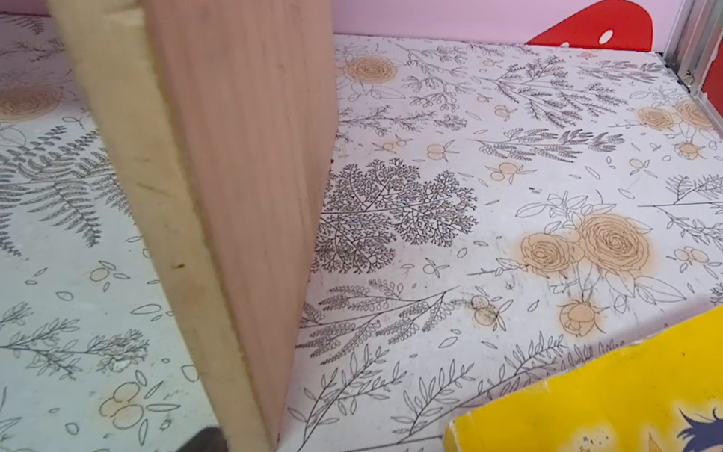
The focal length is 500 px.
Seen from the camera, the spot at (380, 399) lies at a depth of 8.4 in.
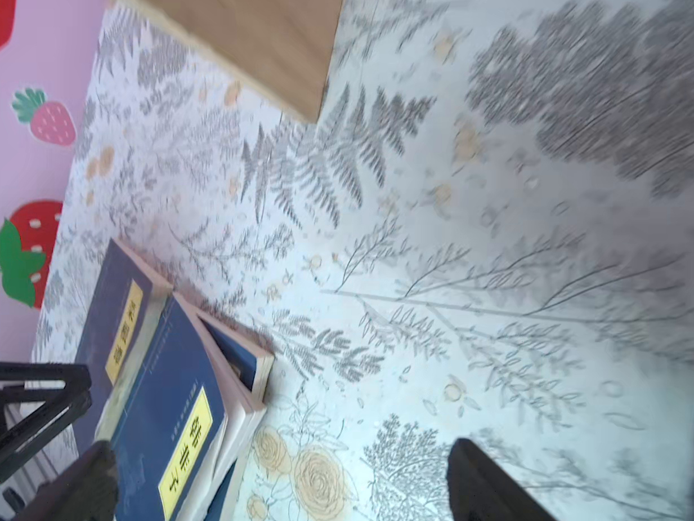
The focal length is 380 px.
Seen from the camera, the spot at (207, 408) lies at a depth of 9.8 in.
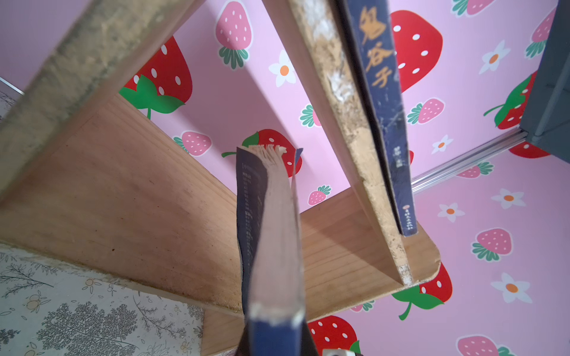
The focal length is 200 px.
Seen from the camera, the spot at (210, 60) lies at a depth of 15.1 in.
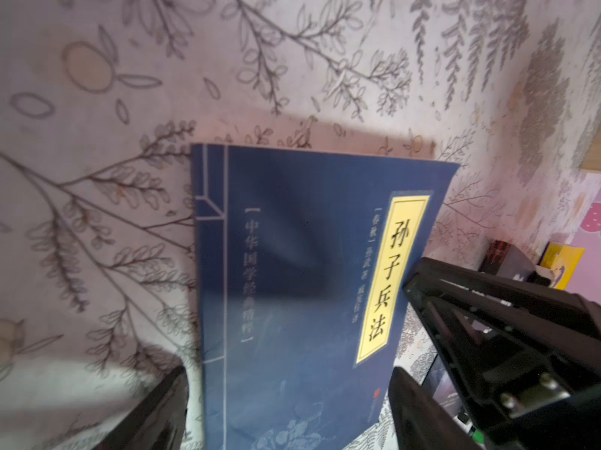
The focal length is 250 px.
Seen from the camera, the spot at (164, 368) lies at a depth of 3.3 in.
